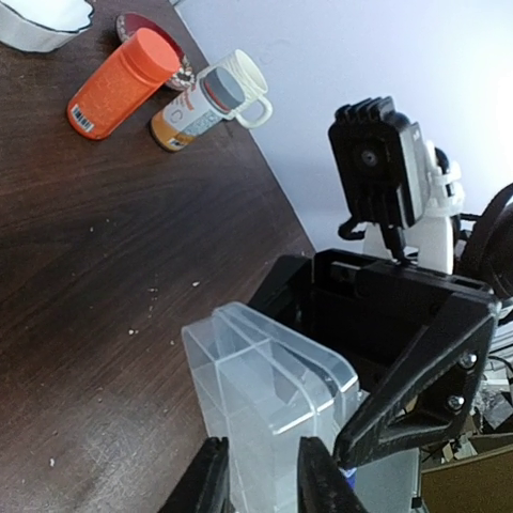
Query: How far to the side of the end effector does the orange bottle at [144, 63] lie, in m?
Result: Left by 0.10 m.
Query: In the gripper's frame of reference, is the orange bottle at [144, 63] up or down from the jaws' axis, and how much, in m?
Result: Up by 0.13 m.
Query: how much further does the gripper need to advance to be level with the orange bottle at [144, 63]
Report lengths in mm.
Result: Roughly 228 mm.
